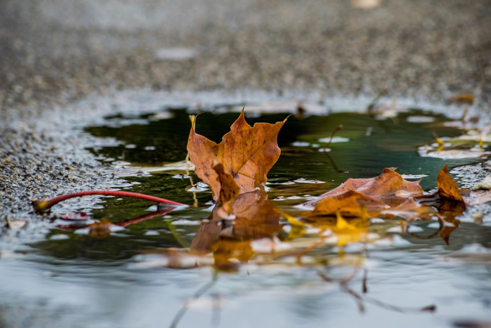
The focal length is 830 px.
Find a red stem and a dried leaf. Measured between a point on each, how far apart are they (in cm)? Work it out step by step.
Red stem: at (57, 199), depth ≈ 50.4 cm
Dried leaf: at (374, 198), depth ≈ 49.6 cm
Gap in the image plane ≈ 19.2 cm
Depth gap = 50.4 − 49.6 = 0.8 cm
Straight-line distance = √(gap in the image plane² + depth gap²) = √(19.2² + 0.8²) = 19.2 cm
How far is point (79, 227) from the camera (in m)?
0.487
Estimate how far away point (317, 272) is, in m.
0.427
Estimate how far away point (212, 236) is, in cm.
47.1
